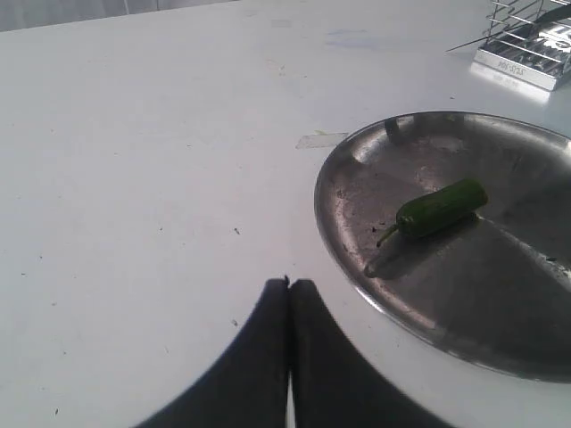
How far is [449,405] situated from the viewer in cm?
21.6

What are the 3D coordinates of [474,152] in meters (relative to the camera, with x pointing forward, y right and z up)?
(0.373, 0.160, 0.035)

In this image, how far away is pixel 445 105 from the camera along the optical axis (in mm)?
441

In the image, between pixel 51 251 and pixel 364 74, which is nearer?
pixel 51 251

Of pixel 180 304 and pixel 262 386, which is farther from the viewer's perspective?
pixel 180 304

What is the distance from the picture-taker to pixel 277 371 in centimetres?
7.5

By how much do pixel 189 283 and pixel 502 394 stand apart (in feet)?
0.59

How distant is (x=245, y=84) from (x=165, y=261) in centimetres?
25.6

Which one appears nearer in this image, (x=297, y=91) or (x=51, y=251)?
(x=51, y=251)

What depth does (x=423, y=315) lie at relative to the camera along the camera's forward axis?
10.04 inches

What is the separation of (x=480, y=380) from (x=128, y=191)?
0.867ft

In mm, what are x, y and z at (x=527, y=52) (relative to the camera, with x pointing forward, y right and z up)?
(517, 284, 166)

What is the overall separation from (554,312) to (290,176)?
0.643ft

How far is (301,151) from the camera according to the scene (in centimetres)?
37.6

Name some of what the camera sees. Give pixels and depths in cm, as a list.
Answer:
- plate [446,295]: 26.5 cm
- vegetable [437,208]: 29.8 cm

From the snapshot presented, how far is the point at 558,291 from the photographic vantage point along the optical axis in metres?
0.27

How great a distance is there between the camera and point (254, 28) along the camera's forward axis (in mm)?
608

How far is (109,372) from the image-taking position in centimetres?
22.7
